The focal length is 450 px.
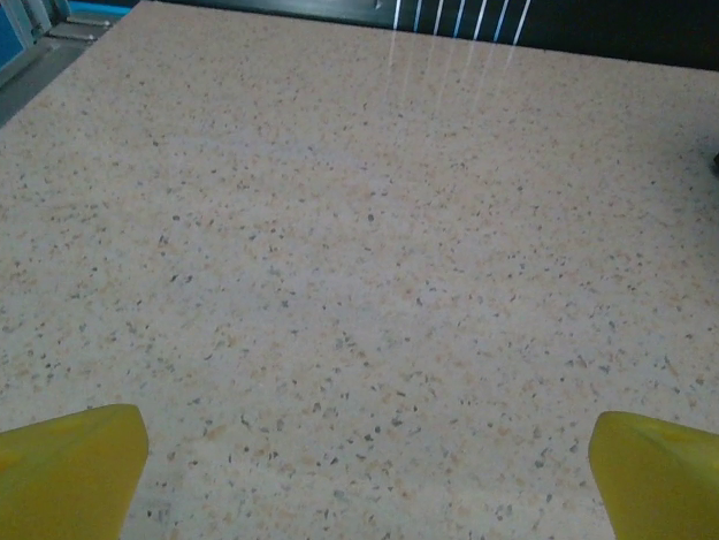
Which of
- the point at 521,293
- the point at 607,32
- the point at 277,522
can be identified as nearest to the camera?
the point at 277,522

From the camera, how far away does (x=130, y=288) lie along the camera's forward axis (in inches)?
7.71

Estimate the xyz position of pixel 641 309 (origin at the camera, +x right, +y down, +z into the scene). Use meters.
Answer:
(0.135, 0.019, 0.213)

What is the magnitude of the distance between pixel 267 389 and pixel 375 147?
0.551 feet

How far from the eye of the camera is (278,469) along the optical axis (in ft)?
0.502

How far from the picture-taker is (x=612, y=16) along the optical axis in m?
0.385

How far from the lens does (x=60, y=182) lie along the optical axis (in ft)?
0.771

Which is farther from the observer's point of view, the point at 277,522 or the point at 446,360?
the point at 446,360

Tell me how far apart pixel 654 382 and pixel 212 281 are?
196 mm

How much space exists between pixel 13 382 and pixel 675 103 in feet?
1.505

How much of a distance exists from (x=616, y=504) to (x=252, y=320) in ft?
0.471

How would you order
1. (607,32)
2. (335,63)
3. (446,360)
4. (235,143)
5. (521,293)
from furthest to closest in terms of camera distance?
(607,32) → (335,63) → (235,143) → (521,293) → (446,360)

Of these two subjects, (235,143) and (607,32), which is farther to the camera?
(607,32)

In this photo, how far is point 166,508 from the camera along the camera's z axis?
14.2 centimetres

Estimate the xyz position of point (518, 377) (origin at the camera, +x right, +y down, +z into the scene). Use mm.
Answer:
(65, 44, 184)

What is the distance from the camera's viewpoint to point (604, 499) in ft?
0.290

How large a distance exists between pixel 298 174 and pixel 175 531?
18.0cm

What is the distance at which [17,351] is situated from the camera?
6.77 inches

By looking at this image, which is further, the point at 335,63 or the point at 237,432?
the point at 335,63

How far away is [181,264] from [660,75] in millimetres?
422

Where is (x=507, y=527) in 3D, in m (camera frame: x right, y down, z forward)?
(0.049, 0.086, 0.147)

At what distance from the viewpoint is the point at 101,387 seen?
16.6 centimetres

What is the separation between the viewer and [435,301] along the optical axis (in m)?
0.205
